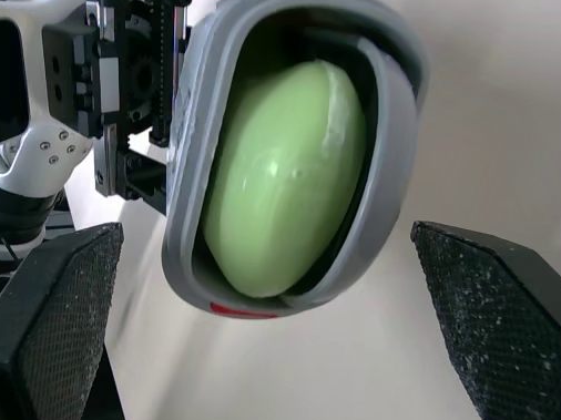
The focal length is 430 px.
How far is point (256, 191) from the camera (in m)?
0.074
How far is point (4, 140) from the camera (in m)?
0.157
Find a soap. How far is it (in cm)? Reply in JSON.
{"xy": [284, 176], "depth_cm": 7.0}
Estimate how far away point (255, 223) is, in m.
0.075
